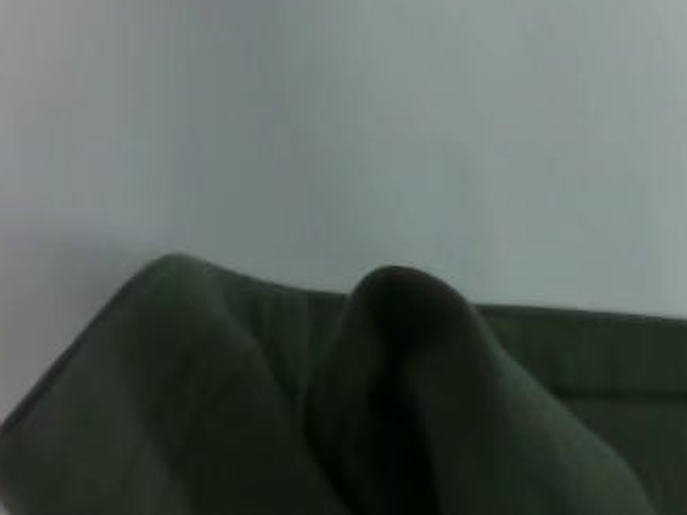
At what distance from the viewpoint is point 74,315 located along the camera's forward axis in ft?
0.849

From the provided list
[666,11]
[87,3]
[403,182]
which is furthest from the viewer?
[666,11]

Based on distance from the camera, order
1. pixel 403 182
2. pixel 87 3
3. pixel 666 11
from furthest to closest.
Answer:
pixel 666 11 > pixel 403 182 > pixel 87 3

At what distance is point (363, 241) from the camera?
0.308m

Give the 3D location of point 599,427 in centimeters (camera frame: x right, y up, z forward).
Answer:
(6.8, -4.5, 34.2)

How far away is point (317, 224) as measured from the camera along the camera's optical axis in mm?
301

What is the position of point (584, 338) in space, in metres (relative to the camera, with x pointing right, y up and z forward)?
(0.065, -0.022, 0.346)

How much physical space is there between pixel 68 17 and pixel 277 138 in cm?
5.6

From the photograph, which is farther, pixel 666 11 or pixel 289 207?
pixel 666 11

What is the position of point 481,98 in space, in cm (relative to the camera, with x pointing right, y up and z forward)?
(3.7, 4.3, 34.6)

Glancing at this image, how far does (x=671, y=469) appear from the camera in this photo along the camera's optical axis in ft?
1.169

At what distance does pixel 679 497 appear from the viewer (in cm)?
35.5

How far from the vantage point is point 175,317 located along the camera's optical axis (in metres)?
0.256

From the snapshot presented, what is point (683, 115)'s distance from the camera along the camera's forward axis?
40.8cm

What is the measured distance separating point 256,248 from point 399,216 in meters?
0.045

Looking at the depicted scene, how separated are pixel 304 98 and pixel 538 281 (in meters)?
0.087

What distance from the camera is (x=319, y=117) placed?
30.7cm

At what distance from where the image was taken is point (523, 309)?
336 mm

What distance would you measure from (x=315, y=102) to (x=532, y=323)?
83 millimetres

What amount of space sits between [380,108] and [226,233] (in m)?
0.060

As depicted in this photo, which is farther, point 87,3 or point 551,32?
point 551,32

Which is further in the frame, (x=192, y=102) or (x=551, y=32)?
(x=551, y=32)

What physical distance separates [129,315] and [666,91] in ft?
0.717
